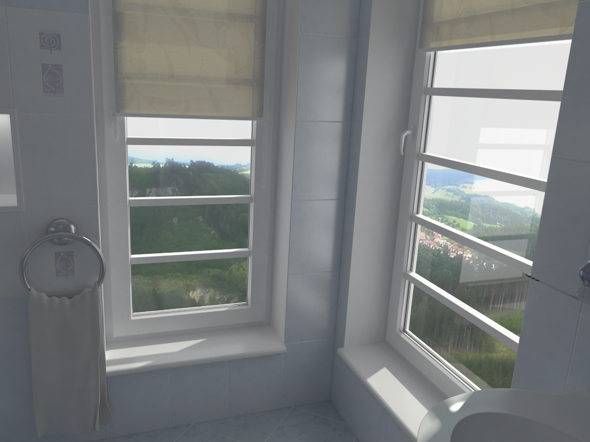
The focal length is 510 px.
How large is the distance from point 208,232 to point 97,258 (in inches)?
19.9

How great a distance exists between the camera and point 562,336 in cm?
118

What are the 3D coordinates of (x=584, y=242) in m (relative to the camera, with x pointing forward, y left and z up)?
(1.12, -0.63, -0.05)

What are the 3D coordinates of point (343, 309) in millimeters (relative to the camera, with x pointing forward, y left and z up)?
(2299, -219, -401)

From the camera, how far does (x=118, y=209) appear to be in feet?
6.91

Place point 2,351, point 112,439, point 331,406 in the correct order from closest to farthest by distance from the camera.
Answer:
point 2,351
point 112,439
point 331,406

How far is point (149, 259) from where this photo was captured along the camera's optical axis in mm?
2211

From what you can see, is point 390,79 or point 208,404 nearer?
point 390,79

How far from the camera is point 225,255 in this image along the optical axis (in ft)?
7.64

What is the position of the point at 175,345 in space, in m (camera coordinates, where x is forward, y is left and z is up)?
(2.25, 0.53, -0.55)

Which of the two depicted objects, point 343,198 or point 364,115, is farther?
point 343,198

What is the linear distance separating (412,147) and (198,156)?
0.89 m

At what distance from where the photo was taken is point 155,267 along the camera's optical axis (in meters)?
2.23

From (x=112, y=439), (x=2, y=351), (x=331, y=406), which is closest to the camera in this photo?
(x=2, y=351)

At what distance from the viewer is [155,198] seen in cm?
215

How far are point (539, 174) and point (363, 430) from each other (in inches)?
51.0

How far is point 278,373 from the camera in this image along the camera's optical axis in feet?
7.70

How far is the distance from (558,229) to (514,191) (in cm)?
43

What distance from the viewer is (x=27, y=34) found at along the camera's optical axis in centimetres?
168

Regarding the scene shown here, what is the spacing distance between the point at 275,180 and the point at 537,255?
4.29 feet

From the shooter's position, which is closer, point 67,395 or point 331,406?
point 67,395

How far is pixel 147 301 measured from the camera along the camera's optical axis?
2261mm

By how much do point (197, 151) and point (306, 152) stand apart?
464 millimetres
